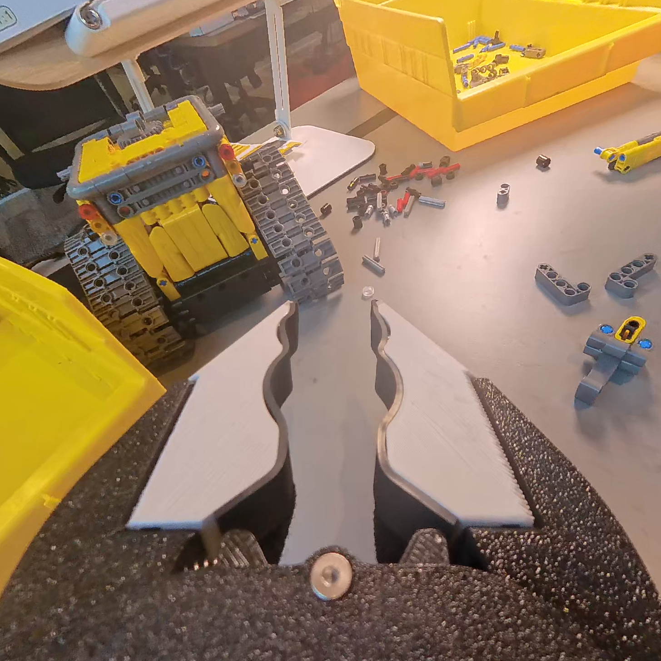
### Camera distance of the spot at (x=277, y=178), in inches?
Looks like 9.9 inches.

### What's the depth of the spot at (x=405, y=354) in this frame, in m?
0.105 meters from the camera.

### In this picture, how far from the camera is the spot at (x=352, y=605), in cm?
Looks like 4.8 centimeters.

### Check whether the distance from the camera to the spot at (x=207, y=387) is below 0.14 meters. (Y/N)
Y.

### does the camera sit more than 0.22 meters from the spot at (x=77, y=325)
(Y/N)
N.

